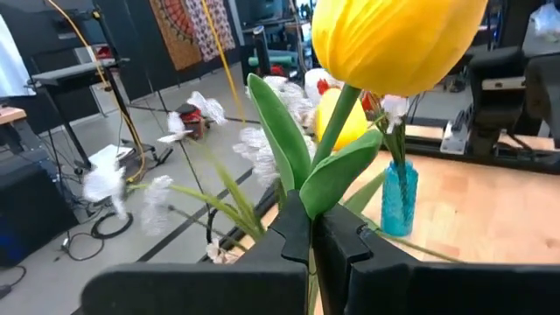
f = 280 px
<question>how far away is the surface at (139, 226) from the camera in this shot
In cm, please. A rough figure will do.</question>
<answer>206 centimetres.</answer>
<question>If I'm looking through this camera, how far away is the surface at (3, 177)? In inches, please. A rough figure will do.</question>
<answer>71 inches.</answer>
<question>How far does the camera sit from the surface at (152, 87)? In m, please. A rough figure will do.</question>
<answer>4.52 metres.</answer>
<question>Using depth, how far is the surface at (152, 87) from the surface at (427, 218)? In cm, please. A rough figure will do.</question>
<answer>480 centimetres.</answer>
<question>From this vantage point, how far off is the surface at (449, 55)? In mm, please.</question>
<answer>83 millimetres.</answer>
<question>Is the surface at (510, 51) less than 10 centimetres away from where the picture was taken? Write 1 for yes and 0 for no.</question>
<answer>0</answer>
